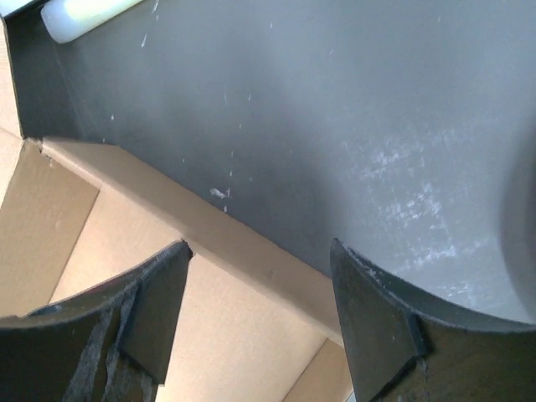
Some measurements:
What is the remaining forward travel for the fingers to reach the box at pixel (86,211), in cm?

roughly 5.6 centimeters

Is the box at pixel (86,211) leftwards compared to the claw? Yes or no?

yes

